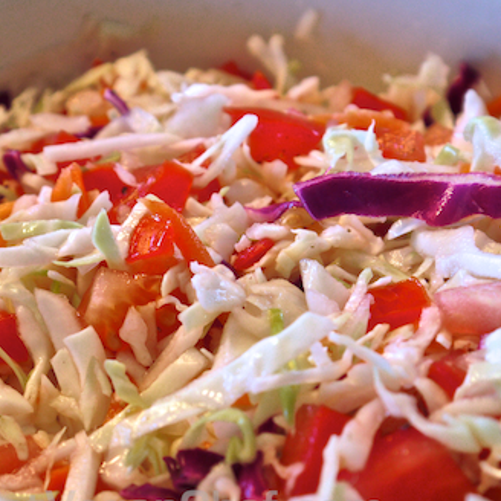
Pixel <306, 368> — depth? 15cm.
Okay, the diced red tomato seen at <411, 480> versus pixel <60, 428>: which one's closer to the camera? The diced red tomato seen at <411, 480>.
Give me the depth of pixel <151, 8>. 23cm.
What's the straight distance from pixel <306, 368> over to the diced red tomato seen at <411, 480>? 2cm.
